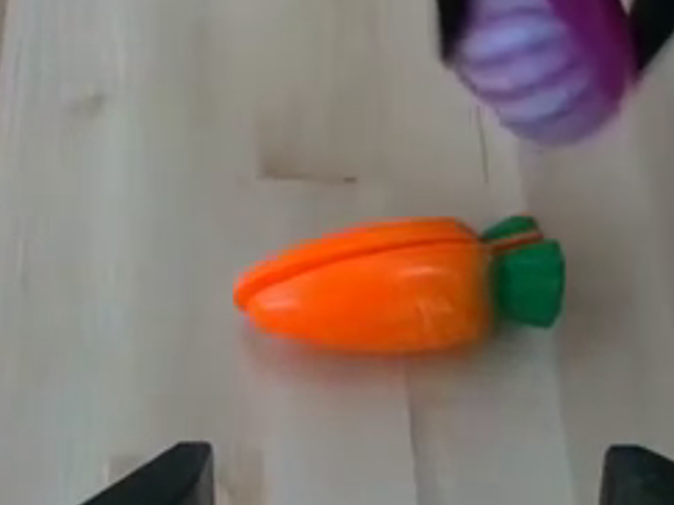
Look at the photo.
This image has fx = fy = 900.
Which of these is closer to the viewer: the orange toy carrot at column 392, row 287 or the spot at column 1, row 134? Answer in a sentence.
Of the orange toy carrot at column 392, row 287 and the spot at column 1, row 134, the lower depth value goes to the orange toy carrot at column 392, row 287.
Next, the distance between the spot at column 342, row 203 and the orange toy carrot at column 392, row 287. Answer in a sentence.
The distance separating the spot at column 342, row 203 and the orange toy carrot at column 392, row 287 is roughly 5.8 cm.
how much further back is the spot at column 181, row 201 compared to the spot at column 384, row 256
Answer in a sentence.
The difference in camera distance, the spot at column 181, row 201 minus the spot at column 384, row 256, is 4.4 cm.
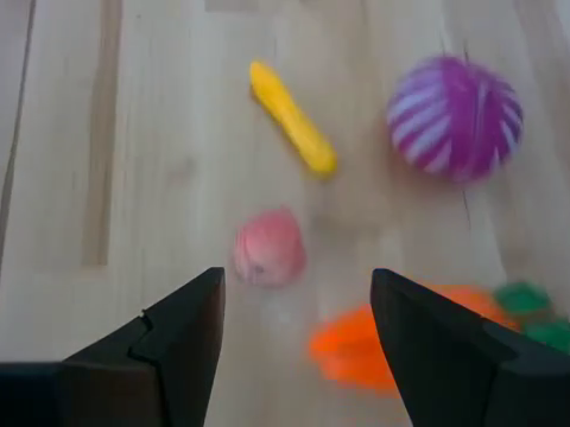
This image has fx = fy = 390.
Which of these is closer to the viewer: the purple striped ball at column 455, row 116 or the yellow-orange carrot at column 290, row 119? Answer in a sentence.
Of the purple striped ball at column 455, row 116 and the yellow-orange carrot at column 290, row 119, the lower depth value goes to the purple striped ball.
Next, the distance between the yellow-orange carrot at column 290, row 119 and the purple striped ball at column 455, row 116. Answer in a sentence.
The distance separating the yellow-orange carrot at column 290, row 119 and the purple striped ball at column 455, row 116 is roughly 6.9 cm.
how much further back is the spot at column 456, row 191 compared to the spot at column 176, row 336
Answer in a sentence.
The difference in camera distance, the spot at column 456, row 191 minus the spot at column 176, row 336, is 12.2 cm.
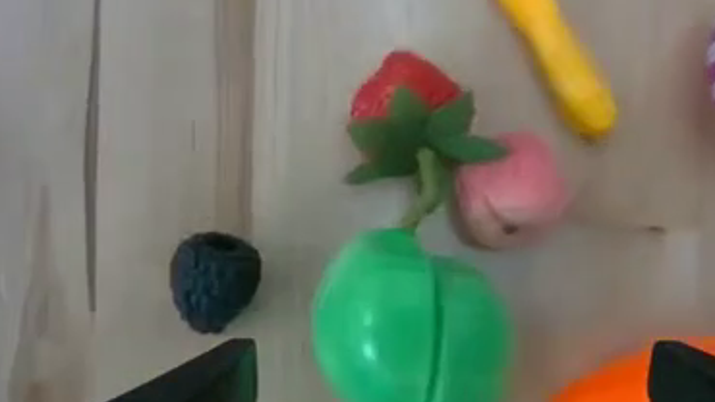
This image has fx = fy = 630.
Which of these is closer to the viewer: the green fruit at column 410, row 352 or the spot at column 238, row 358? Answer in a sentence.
Of the green fruit at column 410, row 352 and the spot at column 238, row 358, the lower depth value goes to the spot at column 238, row 358.
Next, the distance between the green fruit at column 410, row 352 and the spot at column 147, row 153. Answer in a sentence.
The distance separating the green fruit at column 410, row 352 and the spot at column 147, row 153 is roughly 9.6 cm.
